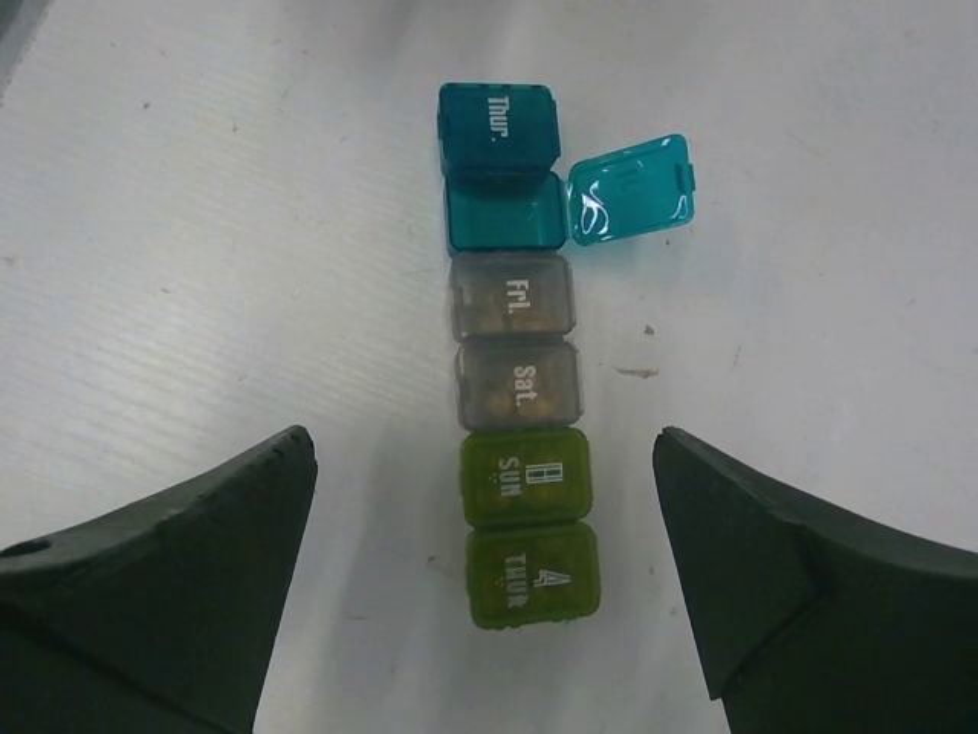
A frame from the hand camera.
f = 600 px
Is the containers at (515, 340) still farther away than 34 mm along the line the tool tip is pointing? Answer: yep
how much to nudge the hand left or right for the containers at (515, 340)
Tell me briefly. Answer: Measured left/right from the fingertips, the containers at (515, 340) sits 9 mm right.
